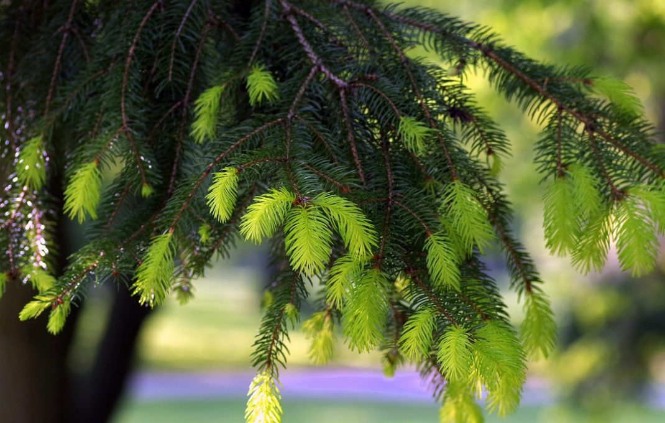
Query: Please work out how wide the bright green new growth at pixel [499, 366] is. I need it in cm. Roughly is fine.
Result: Maybe 3 cm.
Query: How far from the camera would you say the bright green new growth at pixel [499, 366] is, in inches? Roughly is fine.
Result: The bright green new growth at pixel [499, 366] sits about 23 in away.
